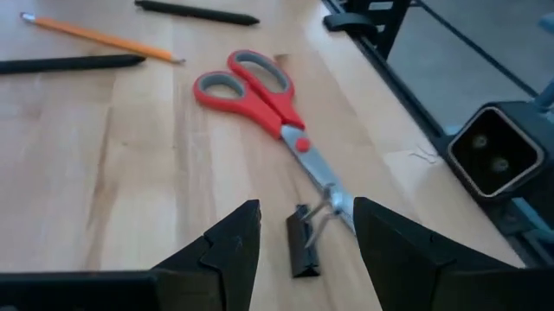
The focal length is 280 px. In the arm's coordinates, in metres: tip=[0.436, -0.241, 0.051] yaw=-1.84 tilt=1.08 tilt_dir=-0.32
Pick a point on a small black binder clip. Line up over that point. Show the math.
Small black binder clip: pixel (304, 244)
Spot straight below the gripper: (290, 257)
Gap right in the picture ≈ 0.007 m
Gap up in the picture ≈ 0.005 m
Picture right, in the arm's axes = (cos(yaw), sin(yaw)) = (cos(-1.84), sin(-1.84)) = (-0.266, -0.964)
Picture up, in the arm's axes = (-sin(yaw), cos(yaw)) = (0.964, -0.266)
Move = gap right × picture right + gap up × picture up = 0.007 × (-0.266, -0.964) + 0.005 × (0.964, -0.266) = (0.003, -0.008) m
Goal = tip + move = (0.436, -0.241) + (0.003, -0.008) = (0.439, -0.249) m
Length of the move = √(0.003² + (-0.008)²) = 0.009 m
Already lined up (within 0.02 m)? 0.009 < 0.02, so yes
